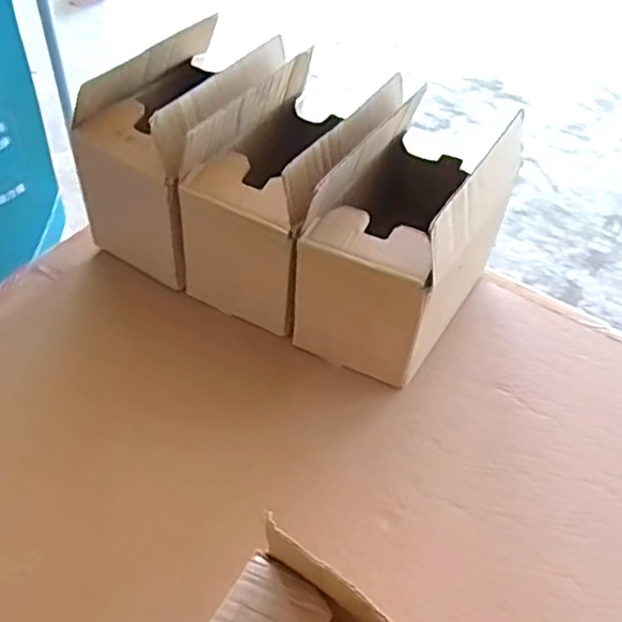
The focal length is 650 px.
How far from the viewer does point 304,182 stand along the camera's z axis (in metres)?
0.600

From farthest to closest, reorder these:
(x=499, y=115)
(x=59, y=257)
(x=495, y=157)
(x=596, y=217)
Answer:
(x=499, y=115) > (x=596, y=217) > (x=59, y=257) > (x=495, y=157)

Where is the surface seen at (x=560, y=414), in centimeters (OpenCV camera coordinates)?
(25.7, 10.6, 66.9)

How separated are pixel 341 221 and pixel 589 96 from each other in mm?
2386

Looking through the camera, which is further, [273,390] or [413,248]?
[273,390]

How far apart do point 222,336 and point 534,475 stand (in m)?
0.353

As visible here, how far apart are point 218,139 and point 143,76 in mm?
136

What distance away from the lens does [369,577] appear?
1.808 feet

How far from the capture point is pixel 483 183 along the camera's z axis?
1.981ft

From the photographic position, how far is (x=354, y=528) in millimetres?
592

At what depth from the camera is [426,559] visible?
0.577 m

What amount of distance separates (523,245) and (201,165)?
1.568 m

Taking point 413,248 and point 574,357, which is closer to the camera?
point 413,248

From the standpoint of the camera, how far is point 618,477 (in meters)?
0.622

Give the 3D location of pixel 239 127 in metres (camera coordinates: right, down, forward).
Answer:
(-0.074, -0.190, 0.675)

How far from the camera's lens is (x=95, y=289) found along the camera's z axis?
737 mm

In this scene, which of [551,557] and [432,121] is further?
[432,121]

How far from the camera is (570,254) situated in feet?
6.520

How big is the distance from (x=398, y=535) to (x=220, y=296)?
1.051 feet

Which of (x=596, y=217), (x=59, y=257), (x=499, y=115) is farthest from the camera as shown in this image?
(x=499, y=115)

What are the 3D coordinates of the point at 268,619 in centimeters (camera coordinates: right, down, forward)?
(-2.3, 17.1, 36.1)

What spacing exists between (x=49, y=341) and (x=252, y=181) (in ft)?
0.915

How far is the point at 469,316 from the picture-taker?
29.39 inches
